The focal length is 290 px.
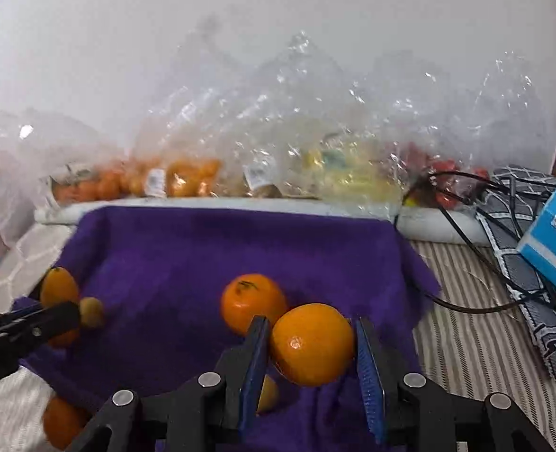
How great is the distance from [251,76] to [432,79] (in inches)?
8.85

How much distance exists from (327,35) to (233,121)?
169 millimetres

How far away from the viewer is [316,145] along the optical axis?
31.2cm

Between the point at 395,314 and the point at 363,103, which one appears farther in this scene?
the point at 363,103

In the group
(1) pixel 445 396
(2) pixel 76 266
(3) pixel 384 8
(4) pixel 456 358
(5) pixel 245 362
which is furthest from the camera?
(3) pixel 384 8

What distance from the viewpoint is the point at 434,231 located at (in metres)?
0.250

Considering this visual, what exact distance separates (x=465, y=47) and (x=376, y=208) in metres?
0.292

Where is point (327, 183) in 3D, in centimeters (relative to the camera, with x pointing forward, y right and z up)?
(28.4, 4.9, 4.3)

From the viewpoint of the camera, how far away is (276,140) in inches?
12.96

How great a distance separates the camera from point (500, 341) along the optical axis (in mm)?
157

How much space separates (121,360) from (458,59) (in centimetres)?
50.7

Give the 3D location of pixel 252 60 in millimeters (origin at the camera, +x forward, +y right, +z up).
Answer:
(355, -41, 227)

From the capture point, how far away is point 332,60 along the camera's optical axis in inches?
13.33

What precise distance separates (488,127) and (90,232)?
0.492m

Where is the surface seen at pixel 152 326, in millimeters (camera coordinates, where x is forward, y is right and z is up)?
(209, -102, -78)

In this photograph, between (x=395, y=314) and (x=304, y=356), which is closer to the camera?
(x=304, y=356)

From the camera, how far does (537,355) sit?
13.6 cm

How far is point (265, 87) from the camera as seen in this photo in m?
0.343

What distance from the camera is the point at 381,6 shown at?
0.287m

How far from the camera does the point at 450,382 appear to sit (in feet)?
0.472

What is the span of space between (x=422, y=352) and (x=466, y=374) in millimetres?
36

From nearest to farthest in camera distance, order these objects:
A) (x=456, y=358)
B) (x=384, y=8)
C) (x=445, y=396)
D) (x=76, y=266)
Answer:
1. (x=445, y=396)
2. (x=456, y=358)
3. (x=76, y=266)
4. (x=384, y=8)
